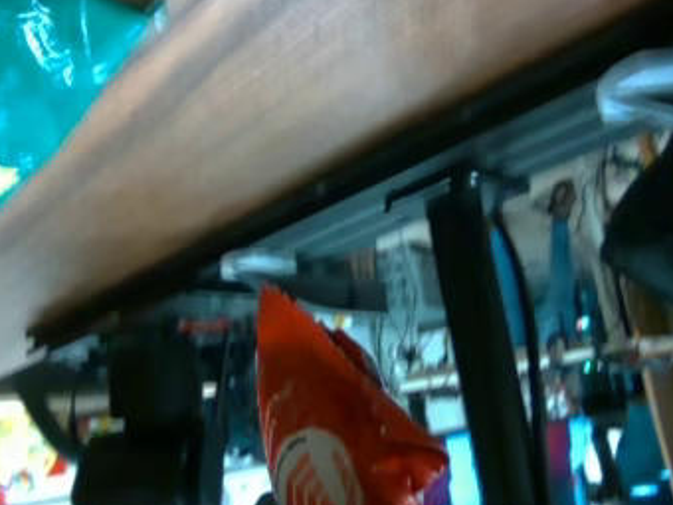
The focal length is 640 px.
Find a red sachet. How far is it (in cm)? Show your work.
Pixel: (355, 458)
Edges: (268, 456), (414, 426)
Size in the image = sqrt((414 - 268)^2 + (456 - 426)^2) = 149 px
Real size: about 1.9 cm
Depth = focal length * real size / size in the image = 640 * 1.9 / 149 = 8.2 cm
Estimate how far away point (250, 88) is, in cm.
21.2
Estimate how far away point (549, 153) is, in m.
0.258
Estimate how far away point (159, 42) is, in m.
0.181
